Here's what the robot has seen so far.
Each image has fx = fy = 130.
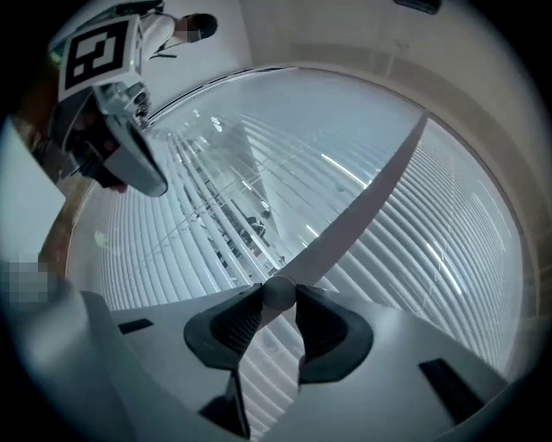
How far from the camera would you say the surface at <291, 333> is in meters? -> Approx. 0.104 m
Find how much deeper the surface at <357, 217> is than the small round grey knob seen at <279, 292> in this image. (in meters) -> Approx. 0.029 m
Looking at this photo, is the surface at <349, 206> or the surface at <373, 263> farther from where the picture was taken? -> The surface at <349, 206>
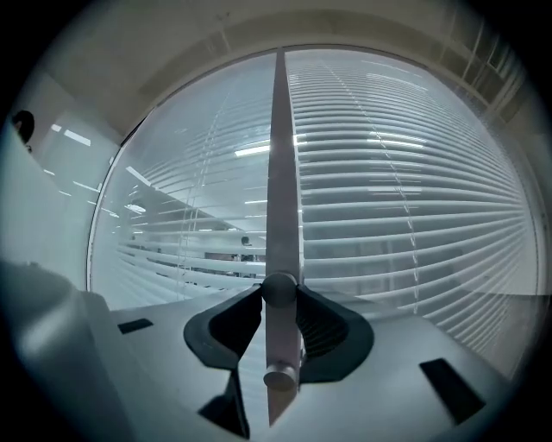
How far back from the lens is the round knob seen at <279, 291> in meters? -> Approx. 0.106 m
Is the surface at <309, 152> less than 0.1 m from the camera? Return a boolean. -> False
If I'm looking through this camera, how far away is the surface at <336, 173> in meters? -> Approx. 0.153 m
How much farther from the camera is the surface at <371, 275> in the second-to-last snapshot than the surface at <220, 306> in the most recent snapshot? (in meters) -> 0.054 m
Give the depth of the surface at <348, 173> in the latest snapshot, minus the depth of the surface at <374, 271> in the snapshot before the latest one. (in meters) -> 0.030 m
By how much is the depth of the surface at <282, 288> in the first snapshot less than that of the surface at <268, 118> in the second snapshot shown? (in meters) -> 0.100 m
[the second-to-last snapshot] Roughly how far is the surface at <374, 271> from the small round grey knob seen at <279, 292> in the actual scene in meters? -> Approx. 0.108 m
